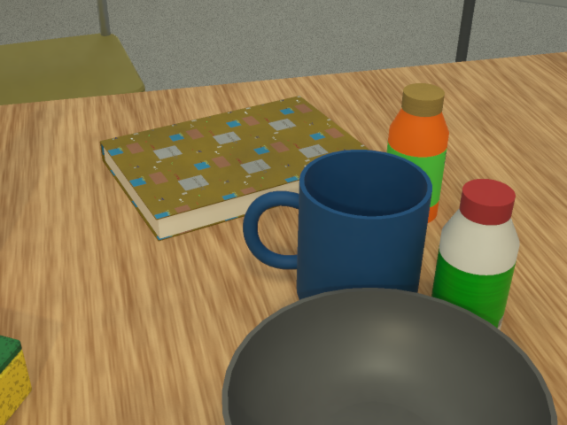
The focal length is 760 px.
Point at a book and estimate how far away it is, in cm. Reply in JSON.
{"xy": [220, 162], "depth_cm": 63.4}
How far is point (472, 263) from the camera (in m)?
0.44
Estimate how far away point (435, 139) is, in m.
0.56
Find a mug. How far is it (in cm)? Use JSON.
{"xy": [346, 237], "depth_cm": 45.8}
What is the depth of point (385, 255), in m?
0.47
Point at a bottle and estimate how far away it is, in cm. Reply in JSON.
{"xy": [478, 251], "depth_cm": 44.0}
